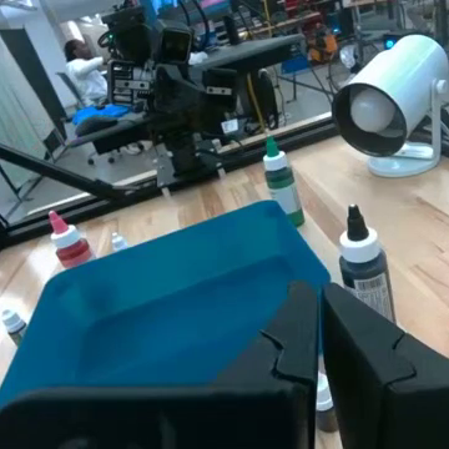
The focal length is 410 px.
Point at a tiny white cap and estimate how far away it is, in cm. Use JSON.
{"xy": [11, 319], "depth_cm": 42.8}
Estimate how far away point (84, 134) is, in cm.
112.5
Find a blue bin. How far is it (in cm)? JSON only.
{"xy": [150, 316], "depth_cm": 43.4}
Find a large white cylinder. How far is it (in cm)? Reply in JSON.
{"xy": [399, 74], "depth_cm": 50.7}
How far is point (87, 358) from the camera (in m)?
0.397
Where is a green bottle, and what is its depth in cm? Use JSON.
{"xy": [281, 181], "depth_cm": 48.9}
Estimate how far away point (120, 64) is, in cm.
53.0
